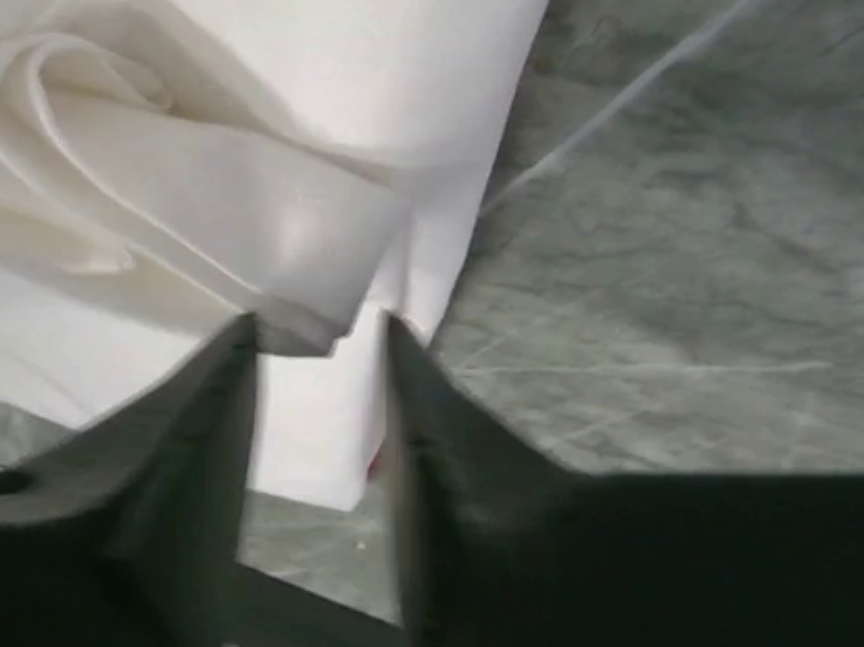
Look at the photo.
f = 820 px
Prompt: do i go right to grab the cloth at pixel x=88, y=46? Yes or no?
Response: no

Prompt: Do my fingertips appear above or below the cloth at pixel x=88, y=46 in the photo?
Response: In the photo, the fingertips are below the cloth at pixel x=88, y=46.

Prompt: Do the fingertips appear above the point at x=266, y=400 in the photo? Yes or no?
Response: Yes.

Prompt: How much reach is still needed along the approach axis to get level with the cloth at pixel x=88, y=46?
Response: About 45 mm along the axis.

